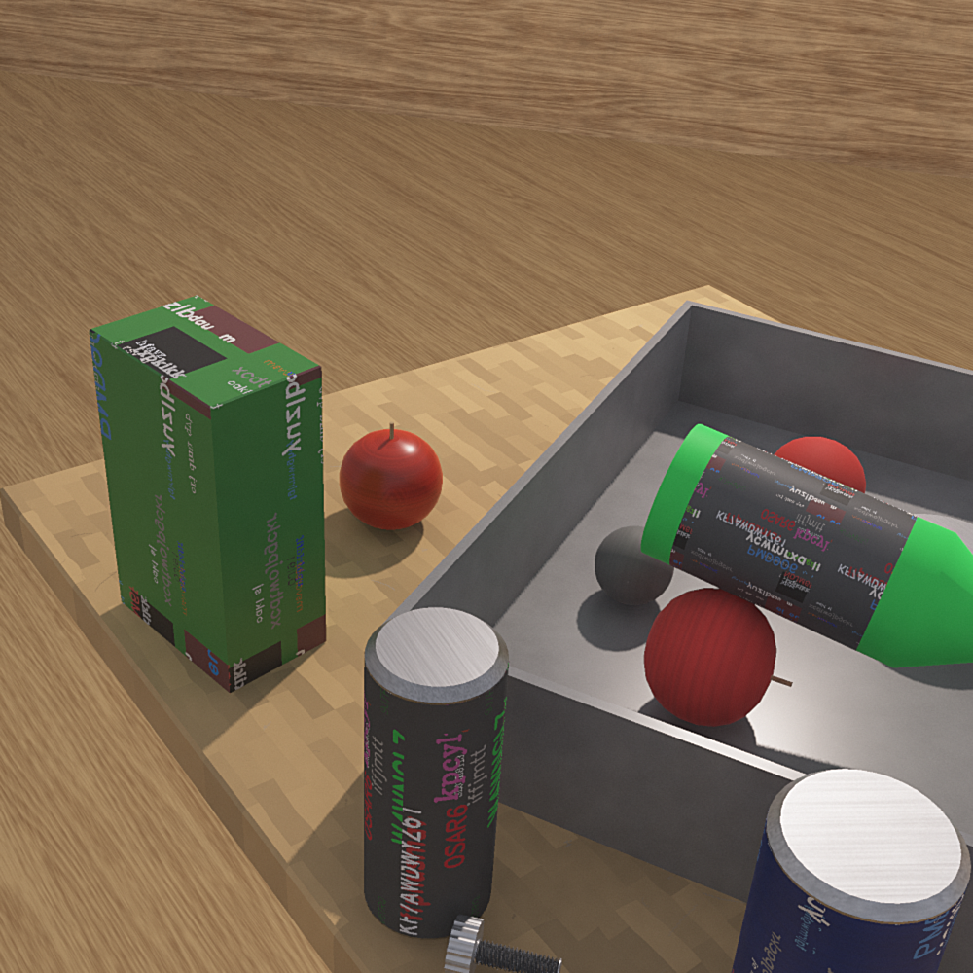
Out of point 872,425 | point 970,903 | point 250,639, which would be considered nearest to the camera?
point 970,903

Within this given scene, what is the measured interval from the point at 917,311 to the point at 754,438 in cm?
209.8

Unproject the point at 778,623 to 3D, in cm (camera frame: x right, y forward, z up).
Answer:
(15.7, 73.0, -7.4)

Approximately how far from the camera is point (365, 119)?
3718 mm

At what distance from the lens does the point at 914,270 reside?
3.024 meters

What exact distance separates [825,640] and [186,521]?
338 millimetres

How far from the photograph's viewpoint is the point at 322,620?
0.693 m

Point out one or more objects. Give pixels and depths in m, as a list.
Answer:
- box [214, 486]: 0.600 m
- can [431, 768]: 0.493 m

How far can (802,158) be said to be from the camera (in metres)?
3.612

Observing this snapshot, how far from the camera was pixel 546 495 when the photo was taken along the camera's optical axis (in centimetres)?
73.5

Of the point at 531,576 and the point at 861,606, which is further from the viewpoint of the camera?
the point at 531,576

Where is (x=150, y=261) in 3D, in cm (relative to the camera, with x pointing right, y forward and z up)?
(-70.7, 285.8, 47.4)

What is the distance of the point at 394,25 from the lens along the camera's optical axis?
11.926 ft

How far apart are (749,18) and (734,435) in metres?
2.849

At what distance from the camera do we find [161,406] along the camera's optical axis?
0.610 meters

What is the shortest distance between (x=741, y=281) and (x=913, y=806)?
255.9 cm

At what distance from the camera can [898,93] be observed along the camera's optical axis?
11.414 ft
